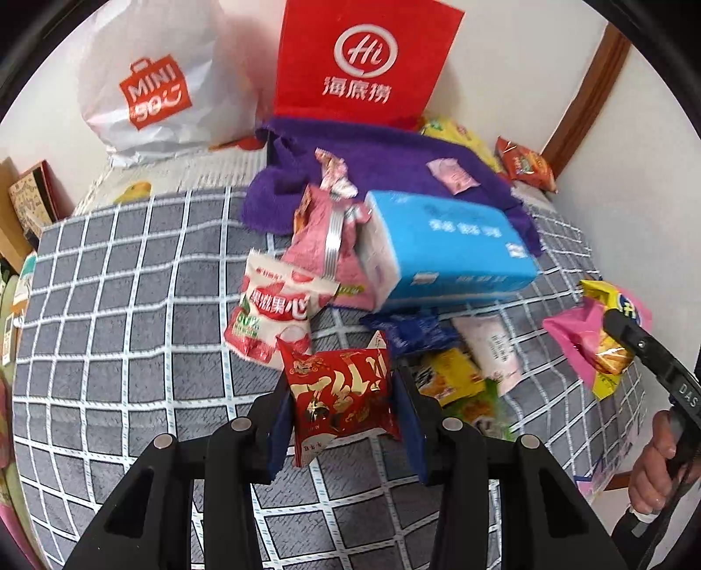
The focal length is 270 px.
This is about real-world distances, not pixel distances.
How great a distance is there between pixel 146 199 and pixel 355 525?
0.34 meters

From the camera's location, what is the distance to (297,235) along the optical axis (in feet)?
0.65

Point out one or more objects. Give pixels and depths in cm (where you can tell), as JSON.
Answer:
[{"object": "blue tissue pack", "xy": [447, 254], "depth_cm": 17.9}, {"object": "snacks", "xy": [455, 372], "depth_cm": 14.2}, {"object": "checked blanket", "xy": [109, 316]}, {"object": "red snack packet", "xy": [341, 400], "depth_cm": 9.8}]

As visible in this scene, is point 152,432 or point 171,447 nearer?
point 171,447

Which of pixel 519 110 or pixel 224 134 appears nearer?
pixel 224 134

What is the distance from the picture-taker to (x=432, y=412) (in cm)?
8.3

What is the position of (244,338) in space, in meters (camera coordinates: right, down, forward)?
(-0.065, 0.022, 0.166)

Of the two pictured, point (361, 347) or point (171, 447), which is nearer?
point (171, 447)

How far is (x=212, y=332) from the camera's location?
0.578 ft

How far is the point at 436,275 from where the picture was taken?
0.17 meters

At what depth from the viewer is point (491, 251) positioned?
195 mm

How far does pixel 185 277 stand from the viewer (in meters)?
0.19

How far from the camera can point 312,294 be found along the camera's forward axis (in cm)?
18.4

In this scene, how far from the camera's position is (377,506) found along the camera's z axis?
0.436 ft

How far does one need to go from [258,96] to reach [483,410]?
450 mm

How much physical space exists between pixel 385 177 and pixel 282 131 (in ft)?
0.50

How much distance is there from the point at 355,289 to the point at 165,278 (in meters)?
0.16

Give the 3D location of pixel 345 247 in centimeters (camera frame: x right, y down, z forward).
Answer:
(0.1, -4.1, 19.1)
